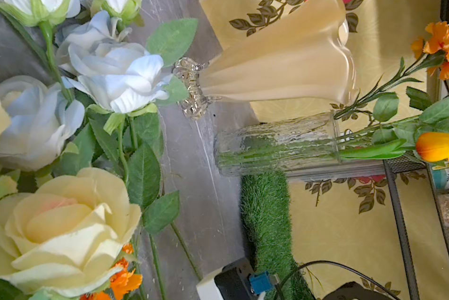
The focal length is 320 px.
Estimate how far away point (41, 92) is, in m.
0.209
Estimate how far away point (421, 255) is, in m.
0.732
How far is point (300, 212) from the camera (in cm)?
95.0
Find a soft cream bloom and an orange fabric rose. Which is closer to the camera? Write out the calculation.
Soft cream bloom: pixel (63, 229), depth: about 15.6 cm
Orange fabric rose: pixel (437, 146), depth: about 36.8 cm
Depths: 15.6 < 36.8
Closer: soft cream bloom
